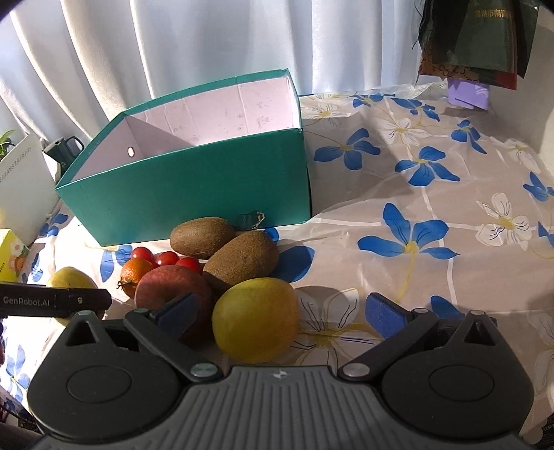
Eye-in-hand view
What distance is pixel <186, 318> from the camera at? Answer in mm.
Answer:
113
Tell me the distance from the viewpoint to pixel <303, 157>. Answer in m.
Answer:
0.207
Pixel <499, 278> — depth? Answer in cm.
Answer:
18.1
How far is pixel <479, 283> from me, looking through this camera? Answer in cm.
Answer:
18.4
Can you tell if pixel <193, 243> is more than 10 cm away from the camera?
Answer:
yes
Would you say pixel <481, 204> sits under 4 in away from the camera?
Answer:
no
